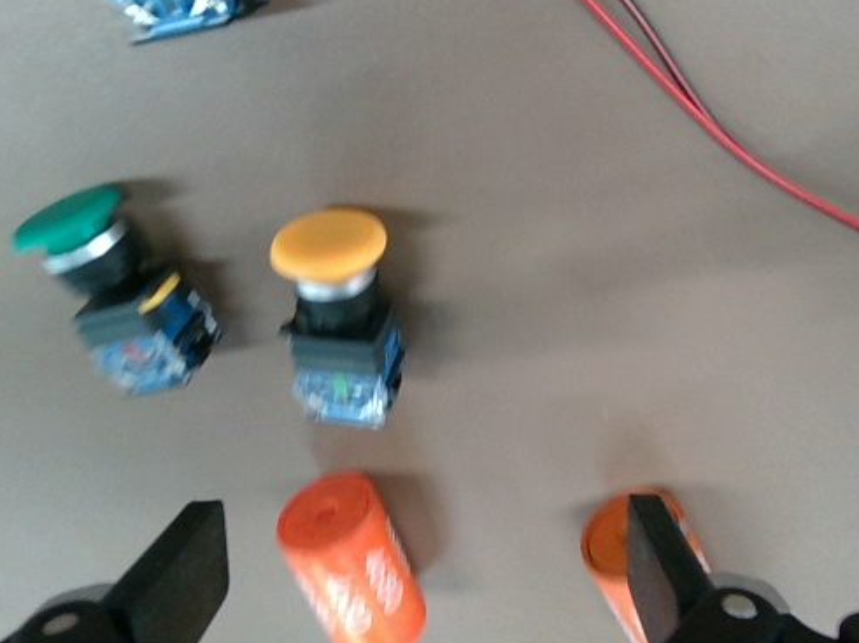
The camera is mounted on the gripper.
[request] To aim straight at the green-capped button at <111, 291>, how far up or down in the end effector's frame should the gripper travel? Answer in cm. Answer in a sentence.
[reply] Offset is 4.1 cm up.
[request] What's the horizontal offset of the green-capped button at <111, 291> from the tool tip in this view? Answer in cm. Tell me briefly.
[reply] 12.6 cm to the left, more or less.
